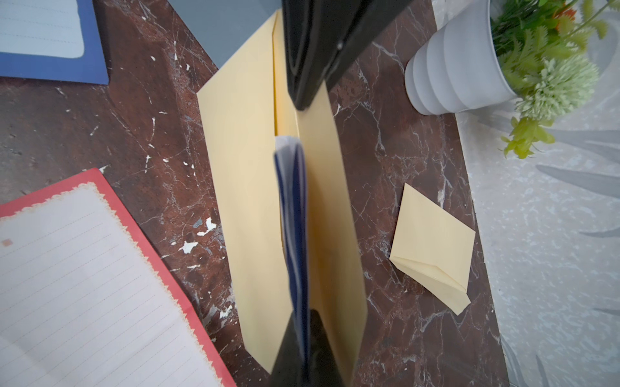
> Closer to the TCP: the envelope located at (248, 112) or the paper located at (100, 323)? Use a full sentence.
Of the envelope located at (248, 112) and the paper located at (100, 323), the one with less distance to the fingertips is the envelope.
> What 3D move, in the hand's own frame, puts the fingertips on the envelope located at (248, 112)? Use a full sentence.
The fingertips will meet the envelope located at (248, 112) after a gripper-frame move of 1.3 inches to the left, 2.8 inches up and 2.9 inches forward.
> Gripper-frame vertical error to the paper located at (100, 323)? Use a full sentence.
In the end effector's frame, the vertical correction needed to align with the paper located at (100, 323) is 2.3 inches down.
